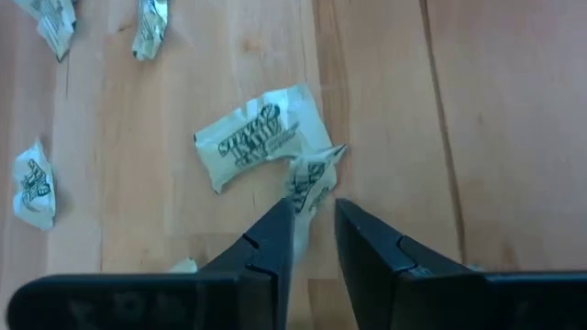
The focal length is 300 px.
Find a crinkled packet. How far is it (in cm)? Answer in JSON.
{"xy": [273, 129], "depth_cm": 12.6}
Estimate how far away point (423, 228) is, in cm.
10.8
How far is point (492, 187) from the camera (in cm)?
10.2
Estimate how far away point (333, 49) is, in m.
0.128
